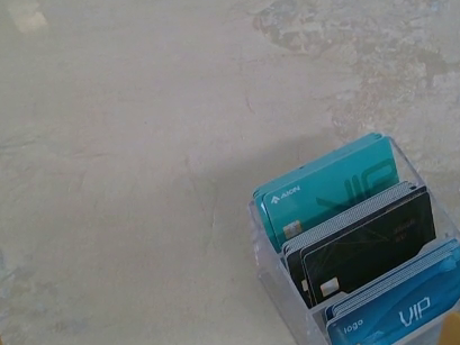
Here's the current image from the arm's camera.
Operator: What's the distance between the gripper's fingertips and the black VIP credit card (cm)? Reply in plain English.
Robot: Distance is 18.0 cm.
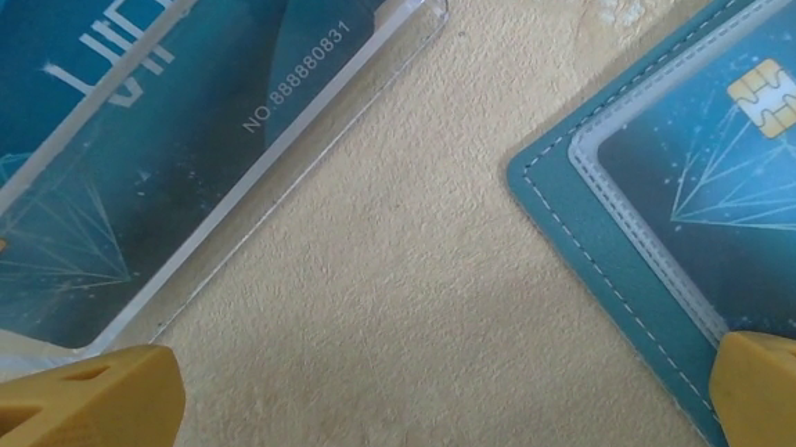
Operator: What's the distance between the gripper's fingertips and the blue credit card at <739, 168> (cm)? Reply in plain English.
Robot: Distance is 6.1 cm.
